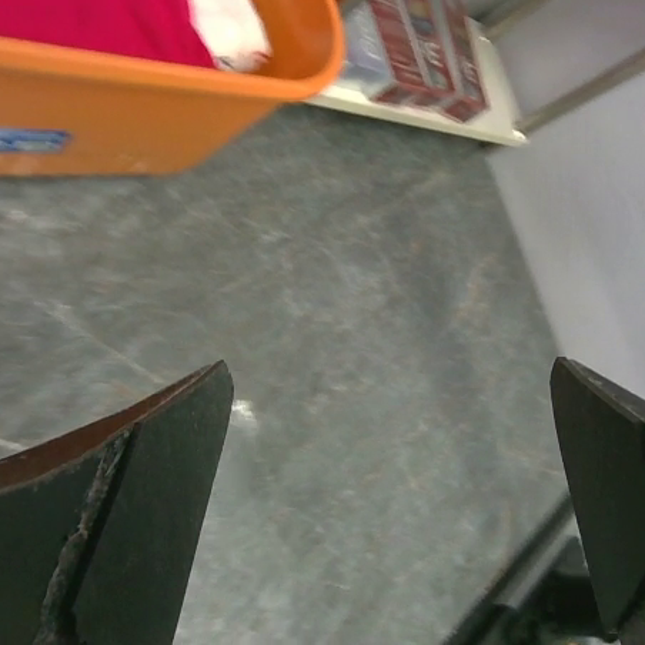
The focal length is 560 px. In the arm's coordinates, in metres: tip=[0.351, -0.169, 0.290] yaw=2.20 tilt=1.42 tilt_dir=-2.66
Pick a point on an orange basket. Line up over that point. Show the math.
Orange basket: at (19, 106)
Where the gripper would land: (63, 494)
Gap right in the image ≈ -0.093 m
Gap up in the image ≈ 0.151 m
Image right, in the arm's axes = (cos(yaw), sin(yaw)) = (cos(2.20), sin(2.20)) = (-0.589, 0.808)
Image up, in the arm's axes = (-sin(yaw), cos(yaw)) = (-0.808, -0.589)
Move = gap right × image right + gap up × image up = -0.093 × (-0.589, 0.808) + 0.151 × (-0.808, -0.589) = (-0.067, -0.164) m
New position = tip + move = (0.351, -0.169) + (-0.067, -0.164) = (0.284, -0.333) m
Distance to move = √((-0.067)² + (-0.164)²) = 0.177 m
Already lined up (within 0.02 m)? 0.177 ≥ 0.02, so no
